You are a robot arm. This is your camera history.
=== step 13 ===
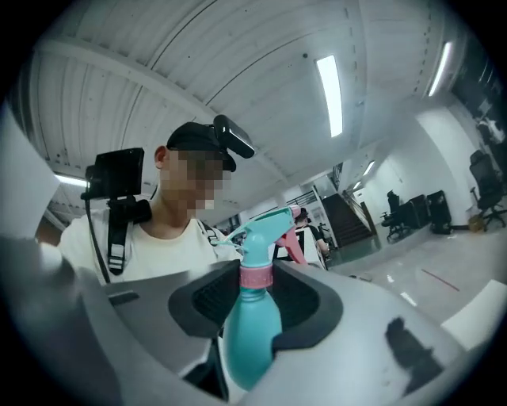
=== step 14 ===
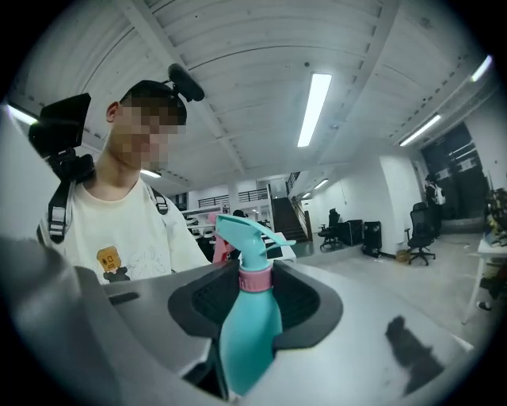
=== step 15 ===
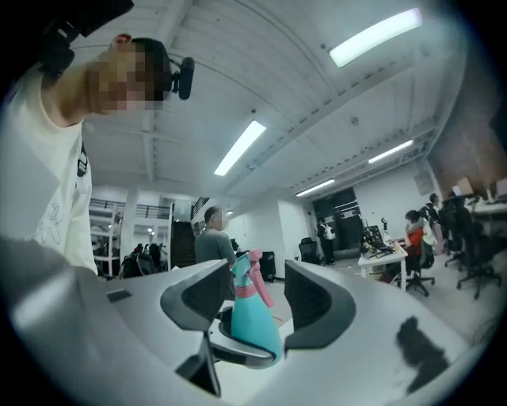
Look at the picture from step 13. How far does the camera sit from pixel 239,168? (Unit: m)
Roughly 2.45 meters from the viewpoint.
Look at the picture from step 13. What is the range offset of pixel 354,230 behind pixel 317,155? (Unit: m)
Pixel 354,230 sits 1.54 meters further back.
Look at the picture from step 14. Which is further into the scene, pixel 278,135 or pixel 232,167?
Pixel 232,167 is the farther one.
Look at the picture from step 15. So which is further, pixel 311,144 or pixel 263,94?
Pixel 311,144 is the farther one.
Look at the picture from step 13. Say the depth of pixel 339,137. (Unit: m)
The camera is 2.18 meters from pixel 339,137.
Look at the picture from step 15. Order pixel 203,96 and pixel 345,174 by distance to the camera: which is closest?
Pixel 203,96 is the nearer one.
